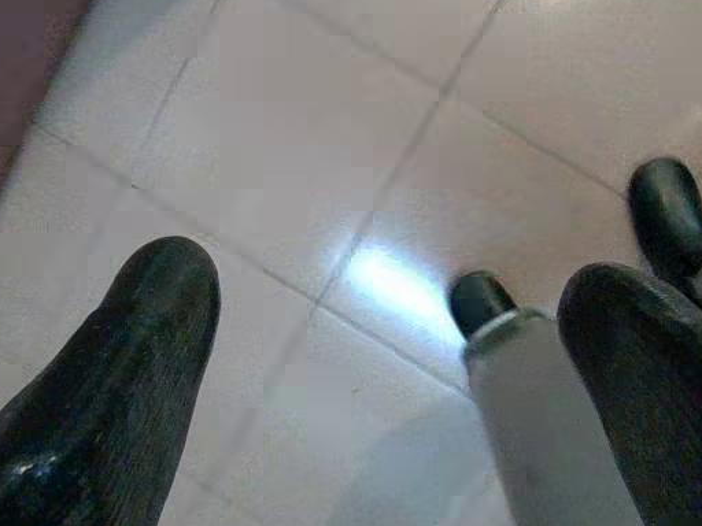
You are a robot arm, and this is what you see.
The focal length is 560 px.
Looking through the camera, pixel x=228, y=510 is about 0.743 metres away.
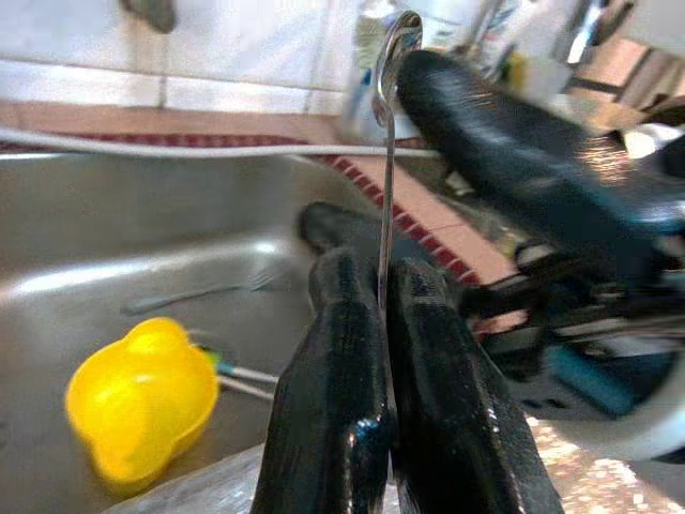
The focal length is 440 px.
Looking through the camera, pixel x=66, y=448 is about 0.329 metres away.
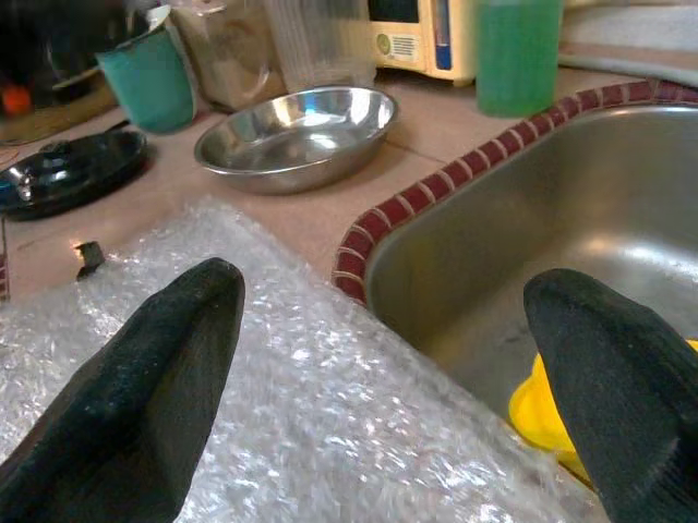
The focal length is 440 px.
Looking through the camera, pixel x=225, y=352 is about 0.087 metres away.
